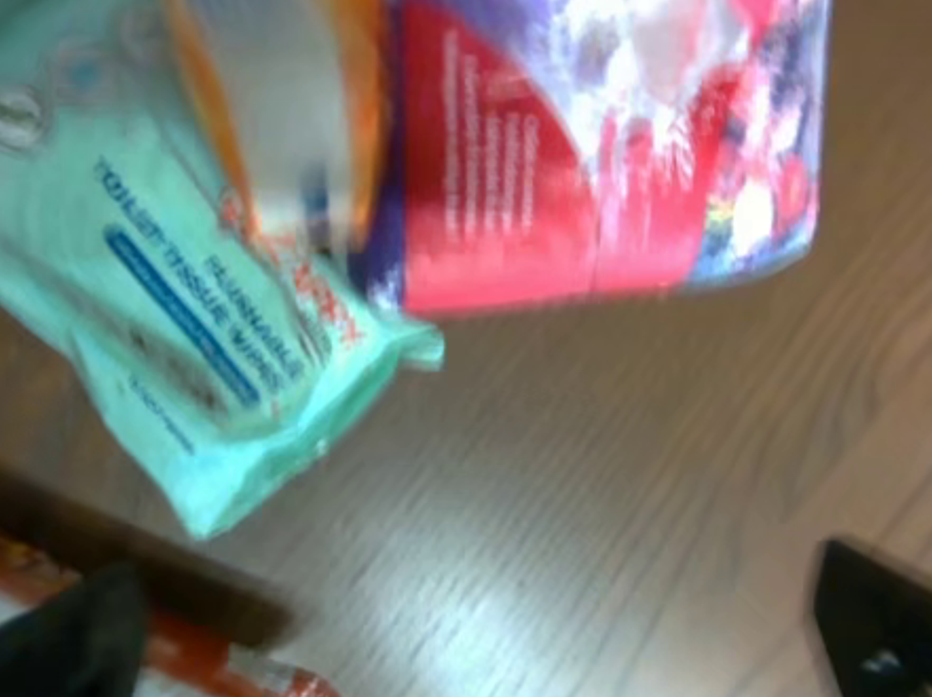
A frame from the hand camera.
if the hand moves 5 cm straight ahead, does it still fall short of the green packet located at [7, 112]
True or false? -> true
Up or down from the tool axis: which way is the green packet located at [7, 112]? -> up
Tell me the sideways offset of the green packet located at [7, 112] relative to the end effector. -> left by 3.6 in
